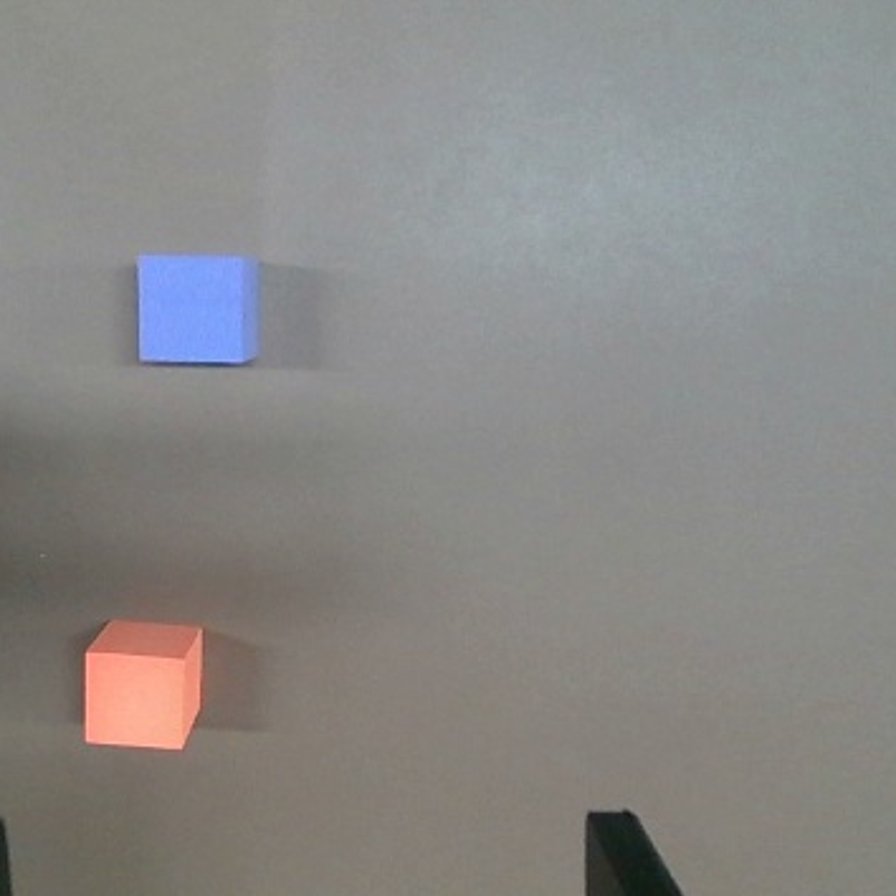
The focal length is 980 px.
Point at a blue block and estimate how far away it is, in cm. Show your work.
Location: (196, 299)
Endpoints: (140, 310), (256, 310)
Span in pixels = 256 - 140 = 116 px
Actual span ~ 6.6 cm
Depth = focal length * actual span / span in pixels = 980 * 6.6 / 116 = 55.8 cm
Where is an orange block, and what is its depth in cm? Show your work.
Location: (140, 679)
Endpoints: (138, 744), (146, 623)
Span in pixels = sqrt((146 - 138)**2 + (744 - 623)**2) = 121 px
Actual span ~ 7.8 cm
Depth = focal length * actual span / span in pixels = 980 * 7.8 / 121 = 63.2 cm
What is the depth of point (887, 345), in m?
0.598
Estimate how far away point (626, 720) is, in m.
0.653
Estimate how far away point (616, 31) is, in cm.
57.0
